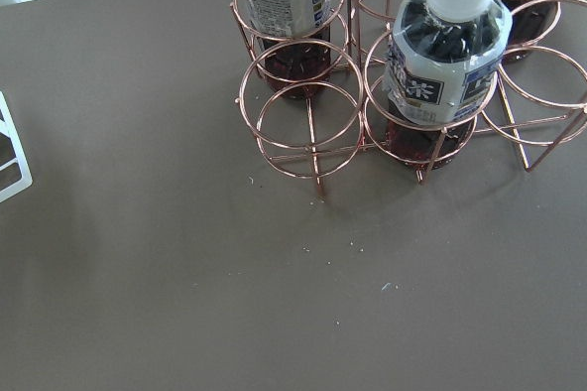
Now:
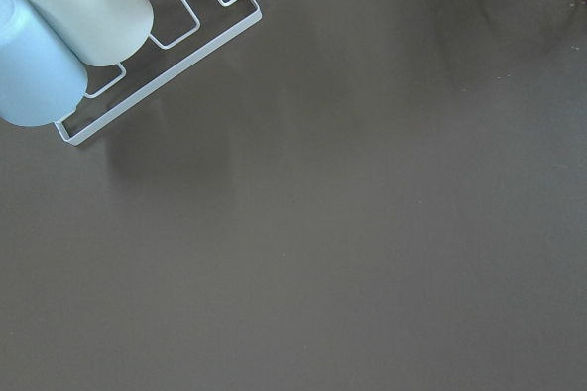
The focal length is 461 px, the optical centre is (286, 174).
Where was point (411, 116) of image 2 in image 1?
[141, 306]
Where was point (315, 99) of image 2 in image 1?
[58, 277]
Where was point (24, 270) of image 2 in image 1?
out of view
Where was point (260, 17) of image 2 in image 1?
[29, 183]
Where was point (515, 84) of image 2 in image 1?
[243, 283]
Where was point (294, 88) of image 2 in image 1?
[42, 263]
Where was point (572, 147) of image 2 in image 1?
[283, 359]
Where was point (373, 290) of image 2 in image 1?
out of view
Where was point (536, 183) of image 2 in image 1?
out of view
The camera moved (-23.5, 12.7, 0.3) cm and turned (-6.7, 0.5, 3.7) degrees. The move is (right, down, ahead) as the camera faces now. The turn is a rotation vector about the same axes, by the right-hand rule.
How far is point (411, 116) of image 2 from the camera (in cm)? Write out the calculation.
Same point in image 1: (141, 306)
Lens distortion: small
Corrected for the turn = (141, 306) rotated by (6.7, -0.5, -3.7) degrees = (147, 258)
Disparity in x = 147 - 411 = -264 px
Pixels from centre = 147 - 286 = -139 px
Depth = (focal length · move right - pixels from centre · move ahead) / disparity = (461 · (-23.5) - (-139) · 0.3) / (-264) = (-10833.5 - (-41.7)) / (-264) = -10791.8 / (-264) = 40.9 cm
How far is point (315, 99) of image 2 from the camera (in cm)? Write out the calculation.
Same point in image 1: (58, 277)
Lens distortion: small
Corrected for the turn = (58, 277) rotated by (6.7, -0.5, -3.7) degrees = (63, 236)
Disparity in x = 63 - 315 = -252 px
Pixels from centre = 63 - 286 = -223 px
Depth = (focal length · move right - pixels from centre · move ahead) / disparity = (461 · (-23.5) - (-223) · 0.3) / (-252) = (-10833.5 - (-66.9)) / (-252) = -10766.6 / (-252) = 42.7 cm
